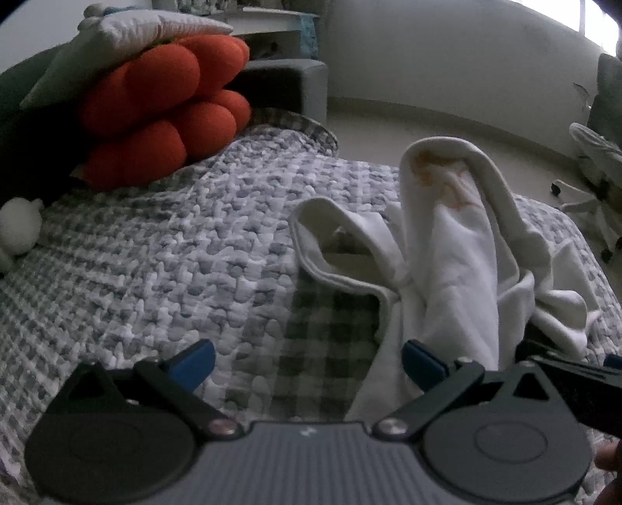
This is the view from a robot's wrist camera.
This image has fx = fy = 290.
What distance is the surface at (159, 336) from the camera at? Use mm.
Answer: Maybe 228 millimetres.
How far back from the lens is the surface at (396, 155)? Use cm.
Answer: About 138.8 centimetres.
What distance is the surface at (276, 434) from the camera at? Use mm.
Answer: 62 millimetres or so.
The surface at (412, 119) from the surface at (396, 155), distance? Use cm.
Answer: About 69.9 centimetres, straight-line.
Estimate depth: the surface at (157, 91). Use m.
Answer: Roughly 0.363 metres.
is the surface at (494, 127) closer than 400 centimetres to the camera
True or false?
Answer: true
